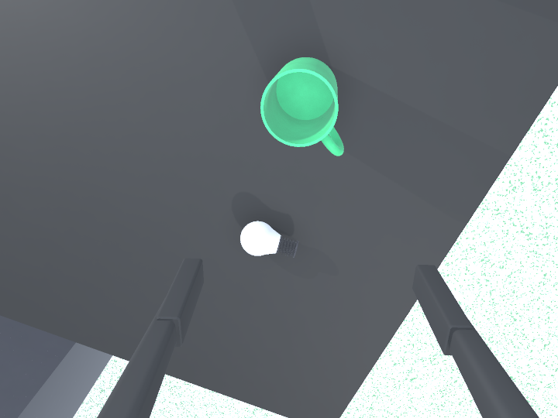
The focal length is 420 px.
**Tell me if the surface at (483, 262) is farther away than the mug located at (303, 105). Write 1 for yes and 0 for no.**
1

**Compare the bulb located at (265, 241) with the surface at (328, 364): which one is closer to the camera?**
The bulb located at (265, 241).

**I'm wondering how far the bulb located at (265, 241) is from the mug located at (303, 105). [cm]**
18.4cm.

**The surface at (328, 364) to the surface at (438, 108), how far in cm?**
44.1cm.

**Which object, the surface at (172, 217) or the surface at (438, 108), has more distance to the camera?**
The surface at (172, 217).

**Depth reading at the surface at (222, 80) in cm?**
52.4cm.

**Estimate how far from the lens the surface at (343, 168) is. [cm]**
55.5cm.

**Compute the norm of the vector from the surface at (483, 262) to the surface at (172, 217). [cm]**
132.9cm.

